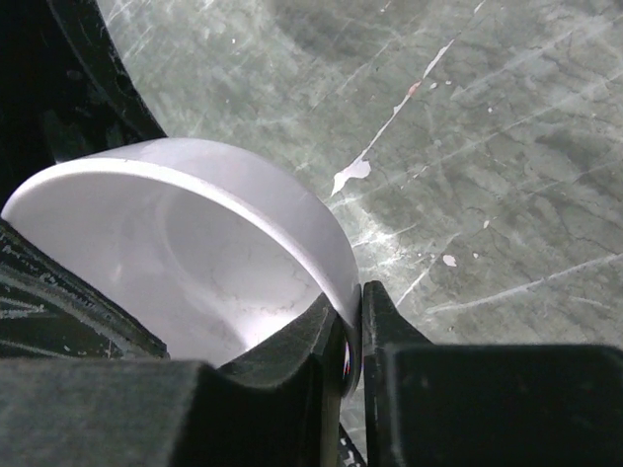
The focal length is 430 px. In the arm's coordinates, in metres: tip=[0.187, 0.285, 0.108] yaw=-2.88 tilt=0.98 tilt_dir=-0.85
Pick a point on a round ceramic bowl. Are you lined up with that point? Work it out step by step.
Round ceramic bowl: at (173, 217)
Where the gripper would land if lowered straight down: (466, 265)
Error right in the image: about -0.054 m
Error up in the image: about 0.025 m
Image right, in the arm's axes = (cos(yaw), sin(yaw)) = (cos(-2.88), sin(-2.88)) = (-0.966, -0.259)
Image up, in the arm's axes = (-sin(yaw), cos(yaw)) = (0.259, -0.966)
Move = error right * image right + error up * image up = -0.054 * (-0.966, -0.259) + 0.025 * (0.259, -0.966) = (0.059, -0.010) m
Target = tip + move = (0.187, 0.285) + (0.059, -0.010) = (0.246, 0.275) m
Length of the move = sqrt(0.059^2 + (-0.010)^2) = 0.060 m
Lined up (within 0.02 m)? 0.060 >= 0.02, so no
